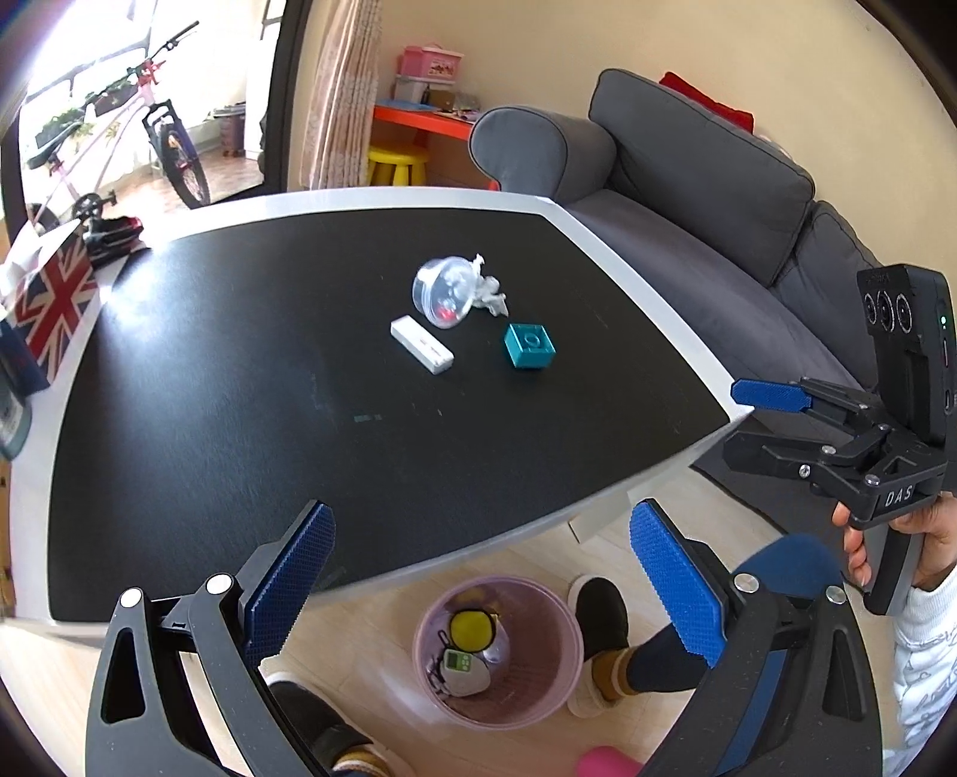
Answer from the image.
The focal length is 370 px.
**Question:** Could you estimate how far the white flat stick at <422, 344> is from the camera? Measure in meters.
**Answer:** 0.279 meters

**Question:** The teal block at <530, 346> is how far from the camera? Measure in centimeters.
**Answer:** 29.6 centimeters

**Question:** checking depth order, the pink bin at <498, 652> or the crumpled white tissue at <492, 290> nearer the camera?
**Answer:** the crumpled white tissue

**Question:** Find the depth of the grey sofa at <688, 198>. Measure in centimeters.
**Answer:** 86.8 centimeters

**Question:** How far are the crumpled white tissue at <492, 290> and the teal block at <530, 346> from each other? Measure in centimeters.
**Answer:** 7.6 centimeters

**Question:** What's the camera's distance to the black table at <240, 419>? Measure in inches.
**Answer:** 8.2 inches

